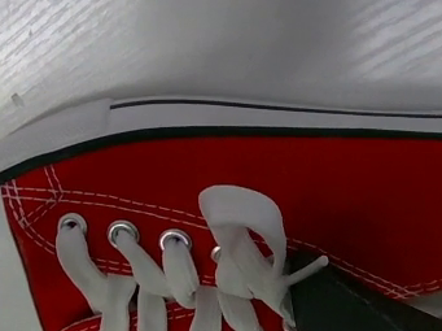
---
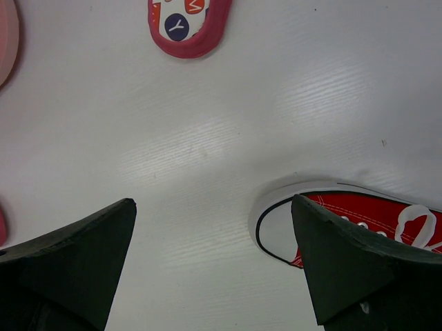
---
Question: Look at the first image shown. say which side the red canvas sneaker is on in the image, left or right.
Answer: Left

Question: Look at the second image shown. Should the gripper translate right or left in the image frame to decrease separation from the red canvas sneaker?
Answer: Right

